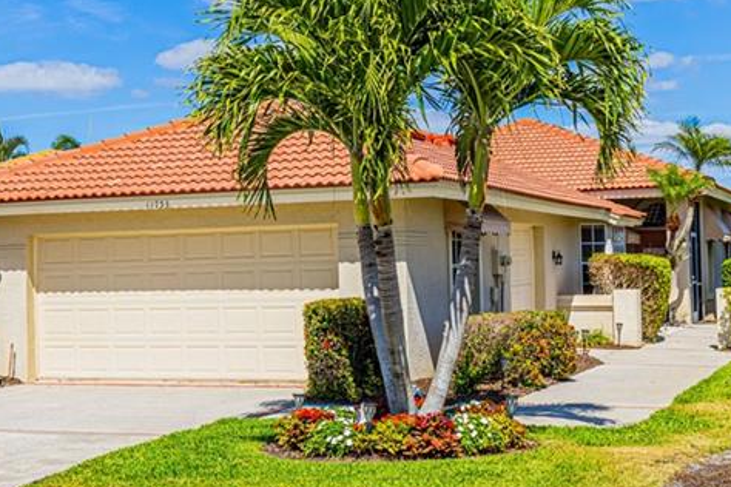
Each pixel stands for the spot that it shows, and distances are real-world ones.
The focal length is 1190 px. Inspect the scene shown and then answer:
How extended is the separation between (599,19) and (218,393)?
25.0ft

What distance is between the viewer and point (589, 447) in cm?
1114

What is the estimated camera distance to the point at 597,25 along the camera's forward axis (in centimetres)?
1082

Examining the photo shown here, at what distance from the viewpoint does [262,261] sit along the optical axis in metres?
16.7

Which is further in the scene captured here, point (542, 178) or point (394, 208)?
point (542, 178)

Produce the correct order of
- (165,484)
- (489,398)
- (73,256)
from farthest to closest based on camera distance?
(73,256) > (489,398) > (165,484)

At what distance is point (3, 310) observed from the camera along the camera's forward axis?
57.6 feet

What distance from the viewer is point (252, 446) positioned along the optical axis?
36.9 ft

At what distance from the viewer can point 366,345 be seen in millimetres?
14678

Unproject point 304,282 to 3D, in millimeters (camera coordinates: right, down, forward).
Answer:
(-855, 544, 16459)

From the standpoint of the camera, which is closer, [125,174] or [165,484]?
[165,484]

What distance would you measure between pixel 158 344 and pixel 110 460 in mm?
6612

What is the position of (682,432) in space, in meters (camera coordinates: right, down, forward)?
(3.10, 1.86, 12.09)

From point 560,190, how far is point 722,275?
22.4 feet

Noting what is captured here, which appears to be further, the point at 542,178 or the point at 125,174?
the point at 542,178

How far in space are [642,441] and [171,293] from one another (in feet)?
25.7

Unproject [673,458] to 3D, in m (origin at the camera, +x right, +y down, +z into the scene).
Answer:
(2.65, 1.86, 10.62)

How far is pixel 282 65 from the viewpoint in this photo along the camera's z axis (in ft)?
34.3

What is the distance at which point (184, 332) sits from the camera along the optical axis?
1706 cm

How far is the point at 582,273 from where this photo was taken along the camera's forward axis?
26035 millimetres

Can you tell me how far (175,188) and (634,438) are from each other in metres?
7.52

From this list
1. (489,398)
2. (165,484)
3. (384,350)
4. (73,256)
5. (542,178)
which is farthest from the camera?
(542,178)

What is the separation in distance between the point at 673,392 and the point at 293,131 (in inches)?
266
